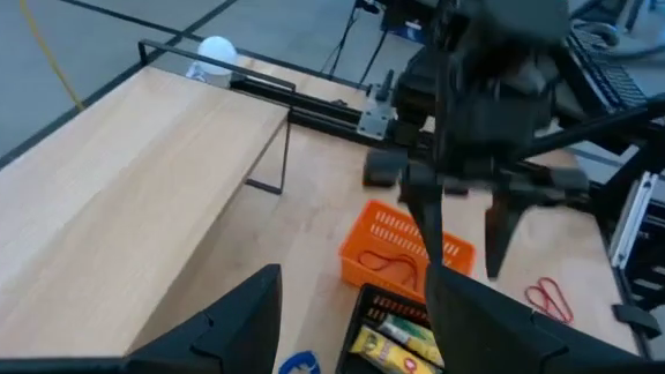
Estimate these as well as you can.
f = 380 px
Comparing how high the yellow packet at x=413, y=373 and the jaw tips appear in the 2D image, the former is lower.
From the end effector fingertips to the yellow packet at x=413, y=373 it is 327 millimetres.
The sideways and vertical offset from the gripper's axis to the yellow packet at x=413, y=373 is 89 millimetres to the right and 235 millimetres down.
